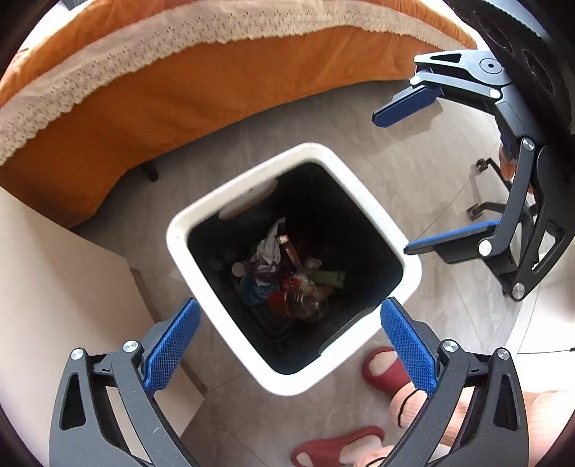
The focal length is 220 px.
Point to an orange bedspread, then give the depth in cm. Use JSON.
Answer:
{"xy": [215, 86], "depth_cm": 33.8}

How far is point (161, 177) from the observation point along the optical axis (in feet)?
1.79

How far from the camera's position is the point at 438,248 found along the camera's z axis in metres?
0.10

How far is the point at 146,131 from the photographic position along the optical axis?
0.34 metres

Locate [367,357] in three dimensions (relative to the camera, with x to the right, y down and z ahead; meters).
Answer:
(0.193, 0.284, 0.461)

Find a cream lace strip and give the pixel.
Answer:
(179, 32)

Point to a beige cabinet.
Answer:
(47, 287)

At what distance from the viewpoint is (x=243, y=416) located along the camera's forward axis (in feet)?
1.27

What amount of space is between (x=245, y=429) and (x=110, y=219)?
66.8 cm

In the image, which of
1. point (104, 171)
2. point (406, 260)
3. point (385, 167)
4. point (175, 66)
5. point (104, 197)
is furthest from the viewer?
point (385, 167)

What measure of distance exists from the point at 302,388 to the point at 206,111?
1.657ft

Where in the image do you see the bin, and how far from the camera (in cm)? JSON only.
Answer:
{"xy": [370, 212], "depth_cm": 23.5}

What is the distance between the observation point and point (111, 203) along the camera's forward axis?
1.657 ft

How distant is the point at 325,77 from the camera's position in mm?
474

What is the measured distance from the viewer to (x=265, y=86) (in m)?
0.41

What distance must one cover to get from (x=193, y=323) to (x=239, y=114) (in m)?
0.51

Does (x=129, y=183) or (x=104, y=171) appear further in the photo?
(x=129, y=183)

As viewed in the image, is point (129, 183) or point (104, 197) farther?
point (129, 183)

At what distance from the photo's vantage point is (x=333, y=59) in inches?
16.27

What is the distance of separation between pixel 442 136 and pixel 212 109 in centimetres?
95.8

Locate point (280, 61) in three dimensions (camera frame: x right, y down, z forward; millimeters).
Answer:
(-14, -377, 356)
